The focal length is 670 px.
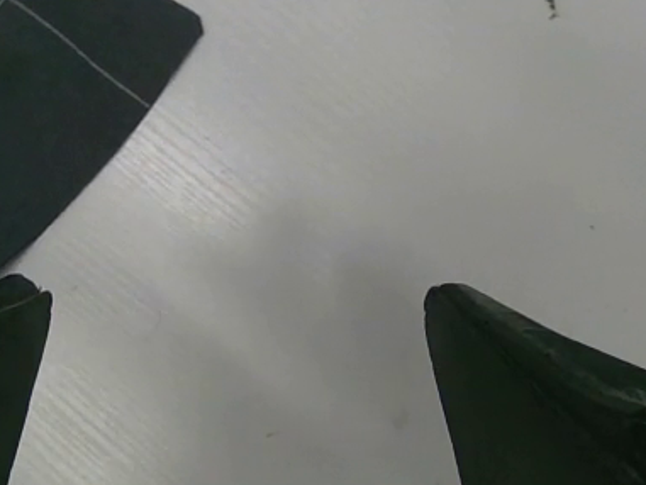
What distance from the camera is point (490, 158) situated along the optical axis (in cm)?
27.6

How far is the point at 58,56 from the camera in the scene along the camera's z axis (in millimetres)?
256

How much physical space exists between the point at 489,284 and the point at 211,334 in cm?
11.3

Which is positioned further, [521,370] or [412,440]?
[412,440]

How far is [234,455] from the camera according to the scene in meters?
0.265

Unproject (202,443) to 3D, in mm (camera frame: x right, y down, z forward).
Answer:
(-48, 79, 264)

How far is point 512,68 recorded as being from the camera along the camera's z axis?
277 millimetres

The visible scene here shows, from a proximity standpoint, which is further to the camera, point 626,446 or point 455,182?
point 455,182

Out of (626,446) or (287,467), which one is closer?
(626,446)

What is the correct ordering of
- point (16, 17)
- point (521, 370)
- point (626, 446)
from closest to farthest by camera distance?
point (626, 446), point (521, 370), point (16, 17)

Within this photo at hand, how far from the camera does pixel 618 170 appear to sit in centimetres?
28.1

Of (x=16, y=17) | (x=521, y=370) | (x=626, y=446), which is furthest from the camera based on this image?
(x=16, y=17)

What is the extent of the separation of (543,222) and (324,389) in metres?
0.110

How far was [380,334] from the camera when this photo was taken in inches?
10.68

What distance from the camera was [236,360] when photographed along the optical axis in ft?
0.869

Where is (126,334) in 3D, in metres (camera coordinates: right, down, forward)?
(-0.078, 0.037, 0.260)

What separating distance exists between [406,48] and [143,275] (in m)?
0.140

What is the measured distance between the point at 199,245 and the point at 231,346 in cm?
4.2

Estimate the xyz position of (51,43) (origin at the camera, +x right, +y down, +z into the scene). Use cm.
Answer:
(-11.0, -8.1, 25.6)

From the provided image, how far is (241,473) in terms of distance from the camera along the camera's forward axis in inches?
10.46

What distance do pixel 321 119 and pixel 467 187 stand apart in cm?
6.5

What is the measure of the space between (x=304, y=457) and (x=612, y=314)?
0.136 meters

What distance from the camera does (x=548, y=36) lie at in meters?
0.278
